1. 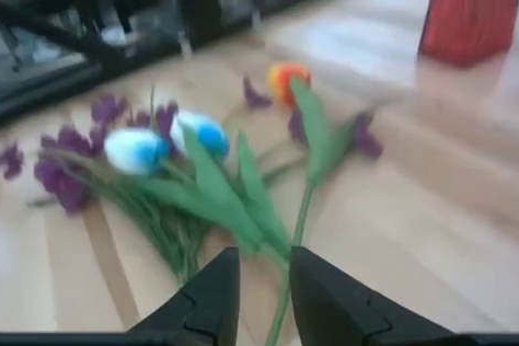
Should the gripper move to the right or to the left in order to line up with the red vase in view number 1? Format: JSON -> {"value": "right"}
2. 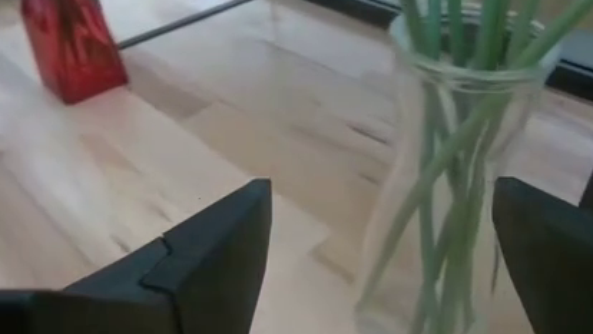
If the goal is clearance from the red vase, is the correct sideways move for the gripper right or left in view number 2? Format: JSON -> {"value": "right"}
